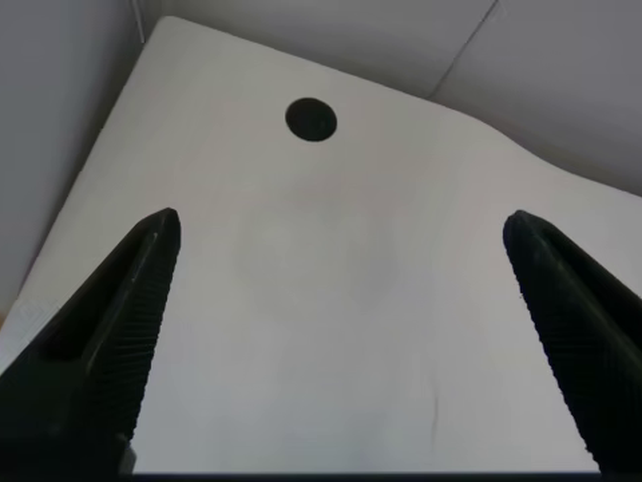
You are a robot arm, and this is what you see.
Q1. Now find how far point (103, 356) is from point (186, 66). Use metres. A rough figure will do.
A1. 0.25 meters

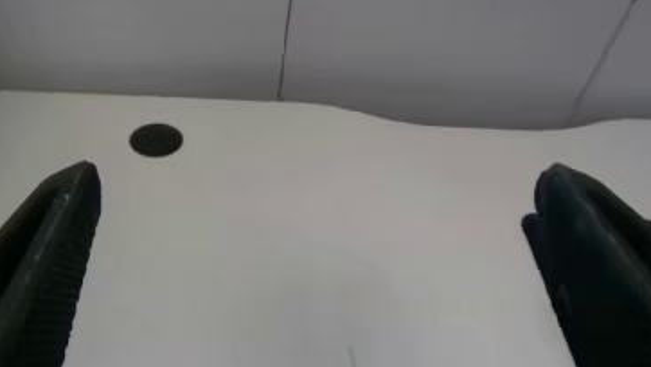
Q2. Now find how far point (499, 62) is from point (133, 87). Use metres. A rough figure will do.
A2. 0.46 meters

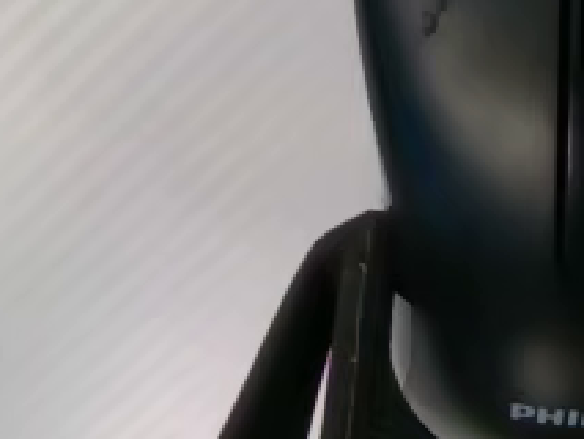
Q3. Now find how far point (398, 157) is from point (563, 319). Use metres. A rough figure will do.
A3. 0.03 meters

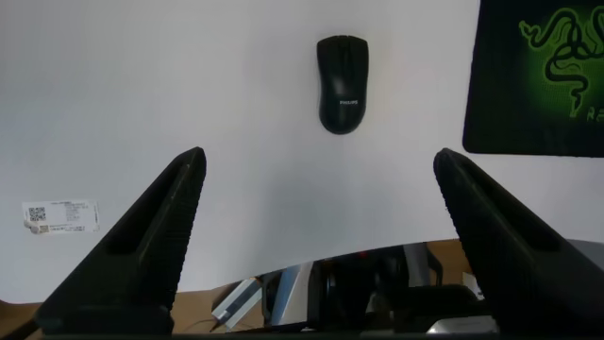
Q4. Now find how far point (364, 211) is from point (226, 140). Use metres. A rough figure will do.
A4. 0.19 meters

